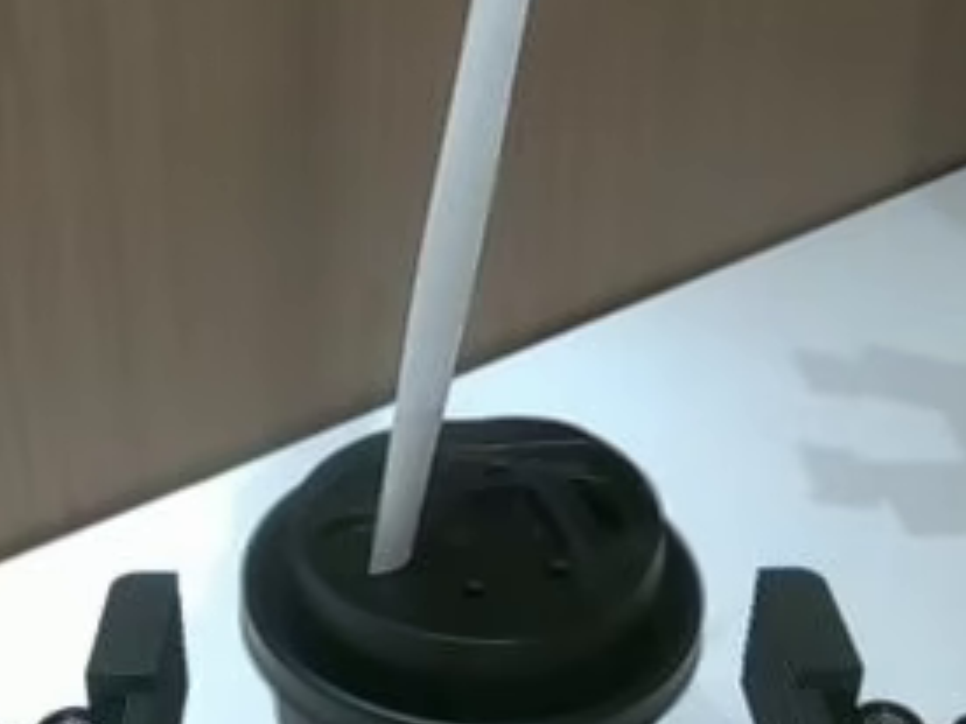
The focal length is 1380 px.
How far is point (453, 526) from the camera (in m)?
0.264
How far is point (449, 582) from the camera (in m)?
0.250
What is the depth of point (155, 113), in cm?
40.1
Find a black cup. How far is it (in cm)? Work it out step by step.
Pixel: (470, 694)
Endpoints: (266, 675), (696, 645)
Size in pixels = sqrt((696 - 266)^2 + (675 - 645)^2) = 431 px
Physical size ≈ 7.9 cm
Depth = focal length * physical size / size in pixels = 1380 * 7.9 / 431 = 25.3 cm
